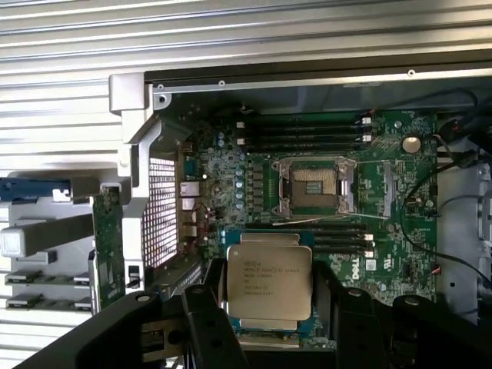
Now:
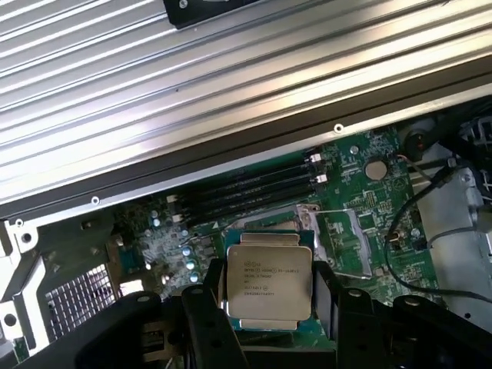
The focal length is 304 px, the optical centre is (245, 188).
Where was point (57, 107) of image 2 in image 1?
[159, 31]
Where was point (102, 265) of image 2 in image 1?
[173, 161]
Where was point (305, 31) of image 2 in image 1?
[383, 19]
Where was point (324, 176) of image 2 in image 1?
[369, 136]
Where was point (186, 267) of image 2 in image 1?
[234, 186]
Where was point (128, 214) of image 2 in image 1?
[198, 131]
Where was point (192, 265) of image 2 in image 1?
[240, 184]
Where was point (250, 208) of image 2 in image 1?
[300, 150]
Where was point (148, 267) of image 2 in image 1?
[204, 177]
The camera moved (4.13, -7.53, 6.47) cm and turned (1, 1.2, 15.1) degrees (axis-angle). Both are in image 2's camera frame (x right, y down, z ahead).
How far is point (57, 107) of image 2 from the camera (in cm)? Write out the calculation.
In image 1: (159, 31)
Lens distortion: small
Without the rotation = (159, 31) rotated by (-1, -1.2, -15.1) degrees = (116, 65)
Disparity in x = 116 - 57 = 59 px
Pixels from centre = 116 - 245 = -129 px
Depth = (focal length × move right - pixels from centre × move ahead) / disparity = (304 × 4.13 - (-129) × 6.47) / 59 = (1255.52 - (-834.63)) / 59 = 2090.15 / 59 = 35.4 cm
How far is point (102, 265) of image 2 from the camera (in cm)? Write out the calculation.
In image 1: (173, 161)
Lens distortion: small
Without the rotation = (173, 161) rotated by (-1, -1.2, -15.1) degrees = (162, 187)
Disparity in y = 187 - 265 = -78 px
Pixels from centre = 187 - 188 = -1 px
Depth = (focal length × move down - pixels from centre × move ahead) / disparity = (304 × (-7.53) - (-1) × 6.47) / (-78) = (-2289.12 - (-6.47)) / (-78) = -2282.65 / (-78) = 29.3 cm
